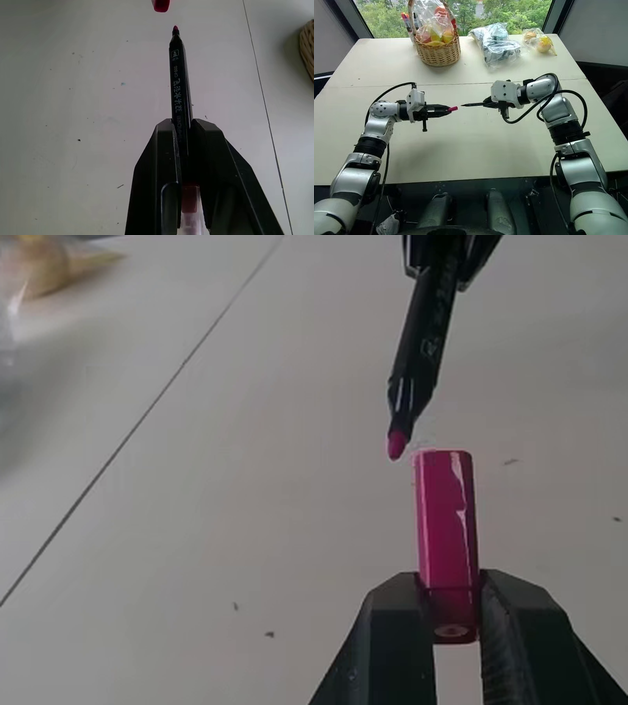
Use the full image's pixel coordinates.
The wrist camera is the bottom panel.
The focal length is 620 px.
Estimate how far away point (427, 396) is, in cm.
13.6
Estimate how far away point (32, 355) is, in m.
0.404
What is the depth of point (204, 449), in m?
0.277
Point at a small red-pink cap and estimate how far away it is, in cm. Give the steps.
Location: (447, 529)
Edge pixels: (441, 450), (453, 643)
Apparent size = √((453 - 441)² + (643 - 450)²) = 193 px
Physical size ≈ 3.2 cm
Depth = focal length · physical size / apparent size = 620 · 3.2 / 193 = 10.3 cm
